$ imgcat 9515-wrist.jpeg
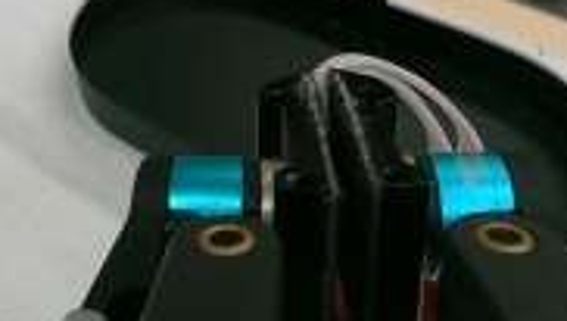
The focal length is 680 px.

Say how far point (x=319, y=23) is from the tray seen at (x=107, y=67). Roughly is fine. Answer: 13 centimeters
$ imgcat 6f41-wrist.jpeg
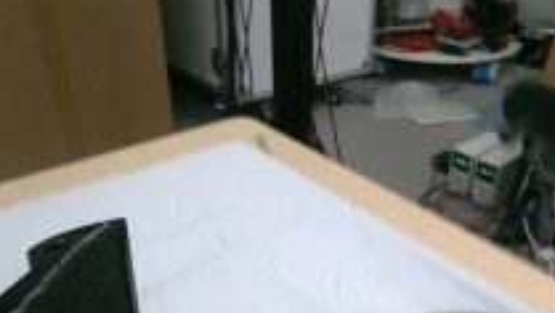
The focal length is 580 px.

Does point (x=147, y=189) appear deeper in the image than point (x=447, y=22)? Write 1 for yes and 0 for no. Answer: 0
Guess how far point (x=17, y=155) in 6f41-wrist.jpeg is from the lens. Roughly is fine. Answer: 190 centimeters
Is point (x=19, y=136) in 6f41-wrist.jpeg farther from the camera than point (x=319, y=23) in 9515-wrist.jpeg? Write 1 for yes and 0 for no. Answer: 1
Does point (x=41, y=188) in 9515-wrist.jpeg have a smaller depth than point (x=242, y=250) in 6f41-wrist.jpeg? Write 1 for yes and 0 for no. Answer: 1
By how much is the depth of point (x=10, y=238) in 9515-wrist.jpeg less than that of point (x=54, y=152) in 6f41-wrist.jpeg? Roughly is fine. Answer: 166 centimeters
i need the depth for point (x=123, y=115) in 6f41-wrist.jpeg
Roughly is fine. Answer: 207 centimeters
